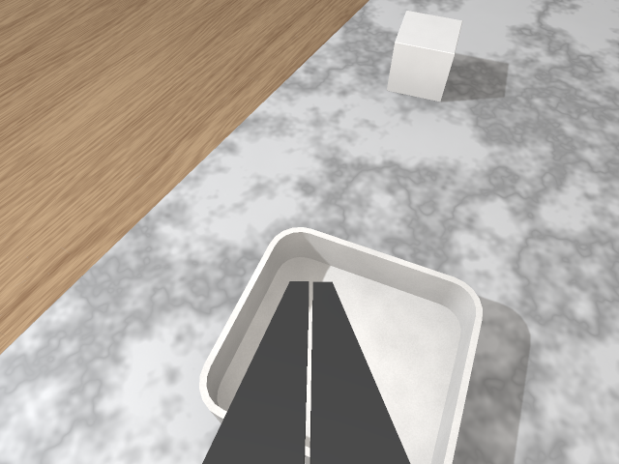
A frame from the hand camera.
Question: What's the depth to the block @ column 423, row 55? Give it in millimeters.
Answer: roughly 329mm

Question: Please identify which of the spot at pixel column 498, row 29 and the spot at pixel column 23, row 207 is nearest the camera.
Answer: the spot at pixel column 498, row 29

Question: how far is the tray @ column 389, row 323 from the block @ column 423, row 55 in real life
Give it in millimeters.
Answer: roughly 201mm

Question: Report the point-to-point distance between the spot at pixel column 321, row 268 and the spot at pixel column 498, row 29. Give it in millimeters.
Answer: roughly 302mm

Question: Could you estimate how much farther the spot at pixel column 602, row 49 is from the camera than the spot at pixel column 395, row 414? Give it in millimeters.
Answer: roughly 170mm

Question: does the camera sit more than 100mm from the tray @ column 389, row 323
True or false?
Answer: true

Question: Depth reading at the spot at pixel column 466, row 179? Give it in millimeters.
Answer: roughly 313mm

